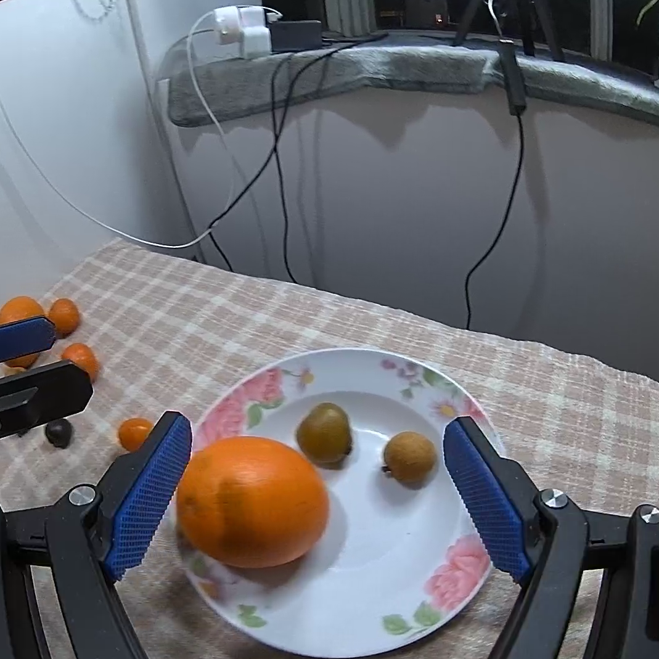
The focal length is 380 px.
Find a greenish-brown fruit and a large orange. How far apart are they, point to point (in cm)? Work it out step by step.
Greenish-brown fruit: at (323, 434), depth: about 20.4 cm
Large orange: at (251, 503), depth: about 13.4 cm
Difference in the image plane: about 3.1 cm
Depth difference = 20.4 - 13.4 = 7.0 cm
Total distance = sqrt(difference in the image plane^2 + depth difference^2) = sqrt(3.1^2 + 7.0^2) = 7.7 cm
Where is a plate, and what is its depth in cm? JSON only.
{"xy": [399, 559], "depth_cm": 16.5}
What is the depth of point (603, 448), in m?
0.189
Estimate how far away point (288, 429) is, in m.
0.228
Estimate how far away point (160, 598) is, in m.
0.158
